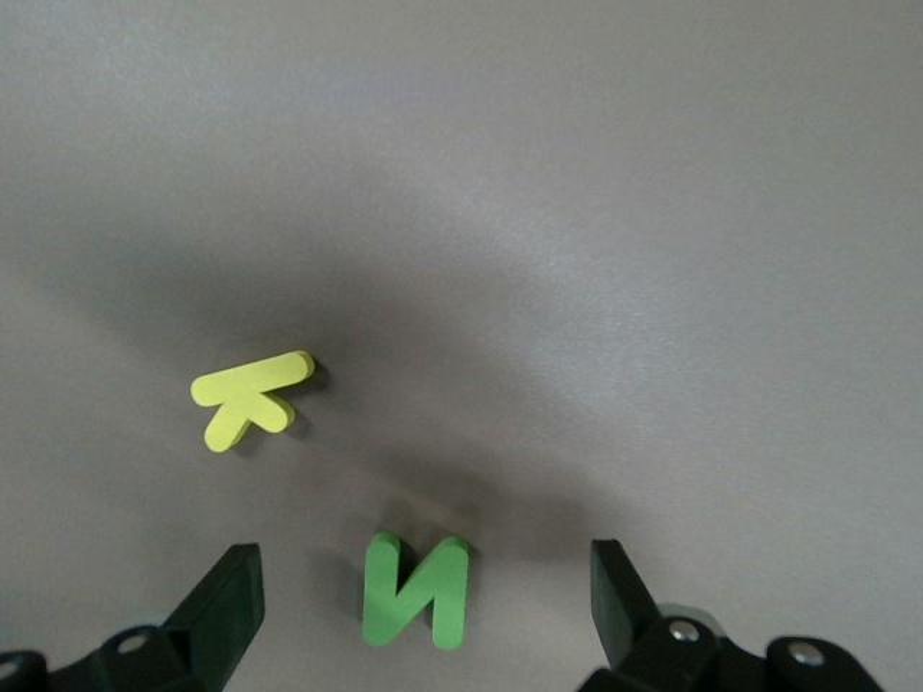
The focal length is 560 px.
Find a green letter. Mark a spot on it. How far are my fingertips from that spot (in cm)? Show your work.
Where the fingertips would meet: pixel (427, 551), depth ≈ 16.4 cm
Green letter: pixel (440, 577), depth ≈ 15.8 cm
Ahead = object depth − fingertip depth = 15.8 − 16.4 = -0.6 cm
Right of the fingertips ≈ 0.4 cm
Down from the fingertips ≈ 0.5 cm
Total distance = √(ahead² + right² + down²) = √((-0.6)² + 0.4² + 0.5²) = 0.9 cm
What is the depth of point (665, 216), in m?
0.159
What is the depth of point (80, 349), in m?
0.159
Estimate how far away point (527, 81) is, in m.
0.156
